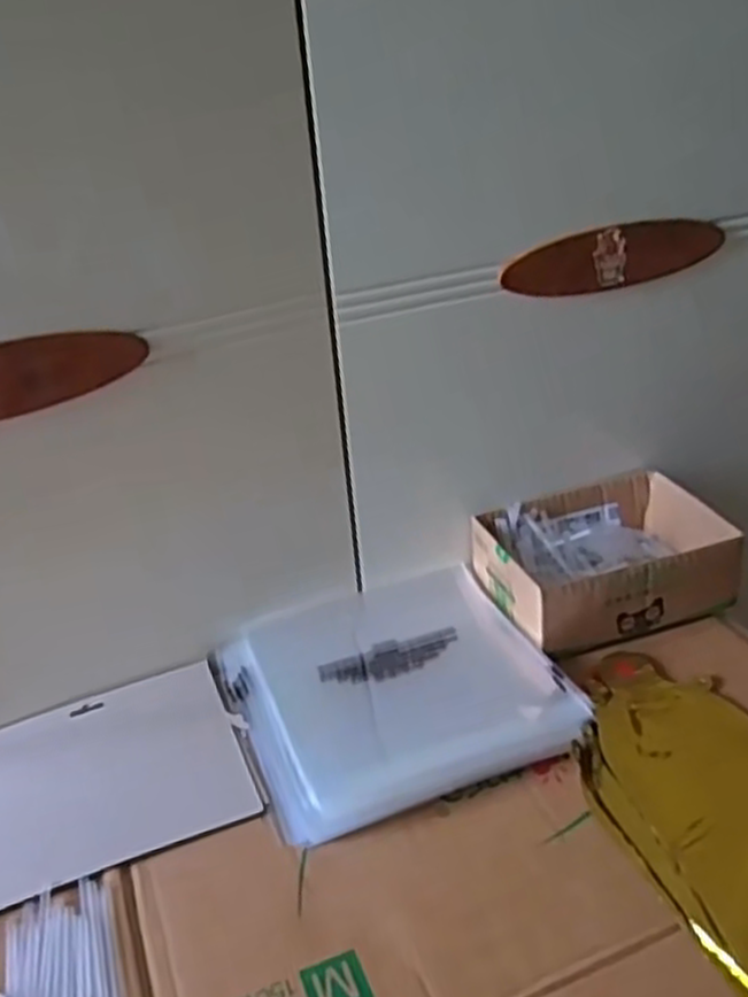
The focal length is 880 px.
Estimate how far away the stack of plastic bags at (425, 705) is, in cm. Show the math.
Endpoints: (271, 811), (583, 693)
Real size ~ 25.1 cm
Apparent size = sqrt((583 - 271)**2 + (811 - 693)**2) = 334 px
Distance = focal length * real size / apparent size = 880 * 25.1 / 334 = 66.1 cm
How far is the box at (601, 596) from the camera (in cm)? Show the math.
Endpoints: (489, 597), (740, 529)
Real size ~ 21.4 cm
Apparent size = sqrt((740 - 489)**2 + (597 - 529)**2) = 260 px
Distance = focal length * real size / apparent size = 880 * 21.4 / 260 = 72.4 cm
